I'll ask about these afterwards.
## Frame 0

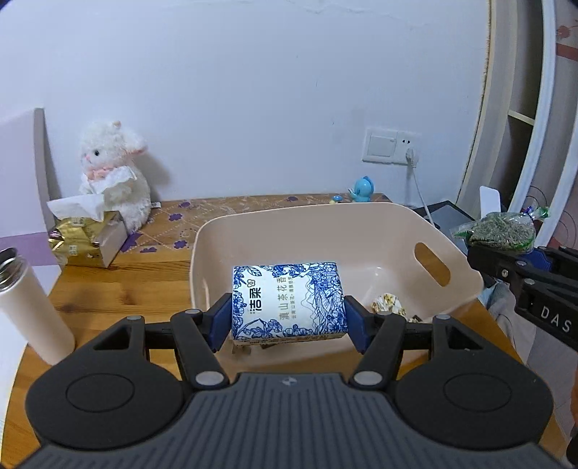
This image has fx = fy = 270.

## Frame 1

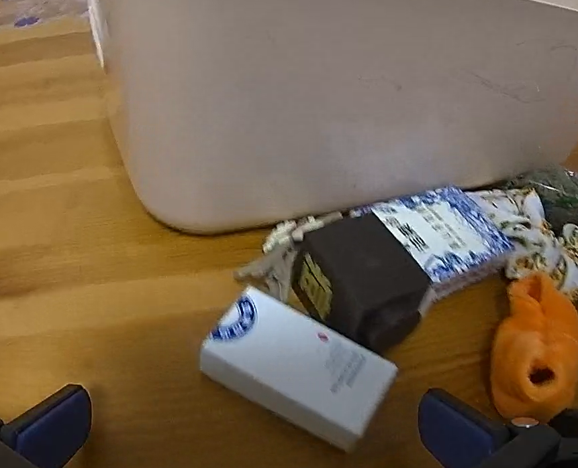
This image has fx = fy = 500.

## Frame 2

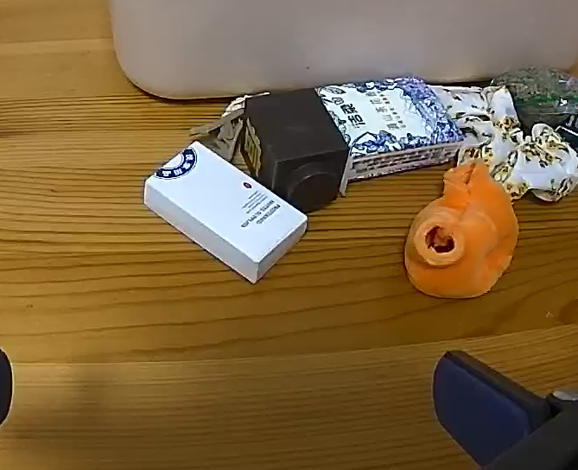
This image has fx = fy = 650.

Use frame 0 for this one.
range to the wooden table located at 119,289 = 355 mm
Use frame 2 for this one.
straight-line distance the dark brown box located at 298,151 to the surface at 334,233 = 39 mm
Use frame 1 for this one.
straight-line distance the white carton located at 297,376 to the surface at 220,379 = 26 mm
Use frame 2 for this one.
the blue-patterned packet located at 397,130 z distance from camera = 281 mm
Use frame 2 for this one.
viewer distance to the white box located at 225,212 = 250 mm
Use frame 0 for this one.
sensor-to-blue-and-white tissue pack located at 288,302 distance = 139 mm
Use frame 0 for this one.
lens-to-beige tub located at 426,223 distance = 338 mm
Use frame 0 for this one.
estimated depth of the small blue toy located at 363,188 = 595 mm
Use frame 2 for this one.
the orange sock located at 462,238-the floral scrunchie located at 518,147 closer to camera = the orange sock
